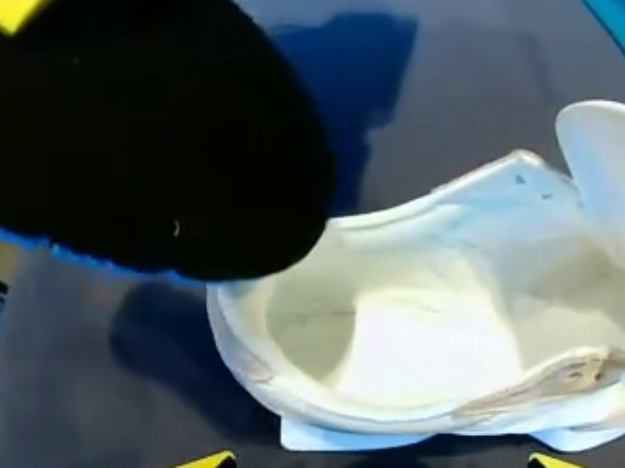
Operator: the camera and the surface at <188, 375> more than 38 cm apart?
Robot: nope
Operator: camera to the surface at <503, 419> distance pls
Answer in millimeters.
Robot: about 117 mm
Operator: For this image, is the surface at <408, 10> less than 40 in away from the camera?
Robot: yep
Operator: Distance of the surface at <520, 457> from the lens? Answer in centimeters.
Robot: about 16.6 cm
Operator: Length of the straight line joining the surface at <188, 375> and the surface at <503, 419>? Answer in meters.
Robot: about 0.183 m
